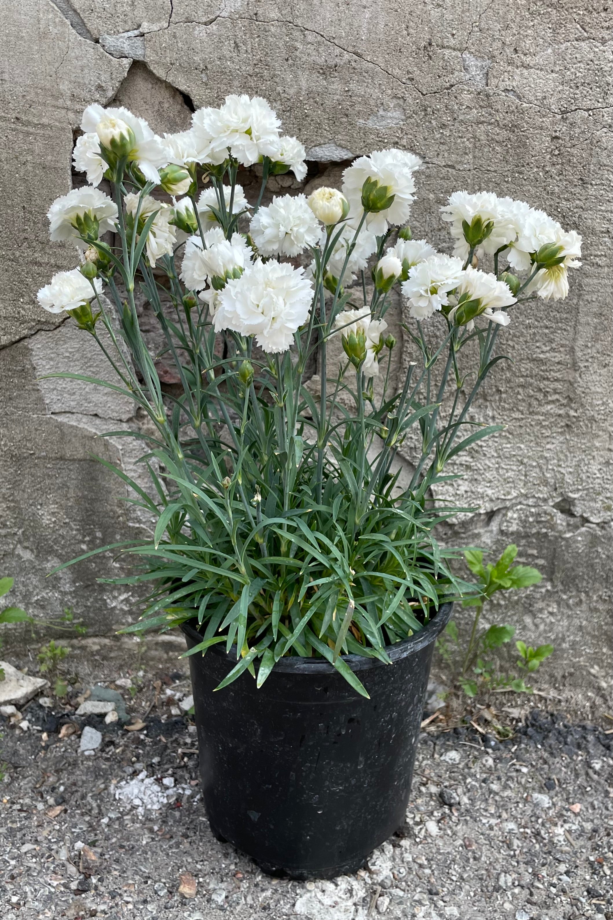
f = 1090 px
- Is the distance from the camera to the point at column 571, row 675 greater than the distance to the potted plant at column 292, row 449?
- yes
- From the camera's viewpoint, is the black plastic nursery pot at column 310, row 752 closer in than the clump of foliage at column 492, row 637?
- yes
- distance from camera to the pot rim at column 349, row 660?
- 69.2cm
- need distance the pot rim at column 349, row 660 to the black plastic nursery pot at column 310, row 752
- 7.3cm
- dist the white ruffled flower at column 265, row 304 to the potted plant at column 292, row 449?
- 12.7cm
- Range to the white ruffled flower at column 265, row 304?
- 58.0cm
